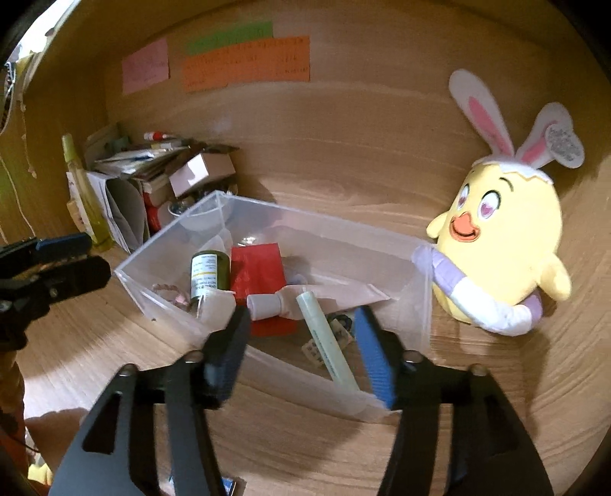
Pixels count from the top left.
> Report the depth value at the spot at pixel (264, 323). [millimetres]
About 184 mm
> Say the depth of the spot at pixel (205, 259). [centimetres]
About 21.4 cm
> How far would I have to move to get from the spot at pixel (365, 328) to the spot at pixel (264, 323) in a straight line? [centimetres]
About 10.6 cm
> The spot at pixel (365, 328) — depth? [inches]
About 3.9 in
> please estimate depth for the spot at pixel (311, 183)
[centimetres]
About 32.5 cm
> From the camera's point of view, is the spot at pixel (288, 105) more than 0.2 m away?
Yes
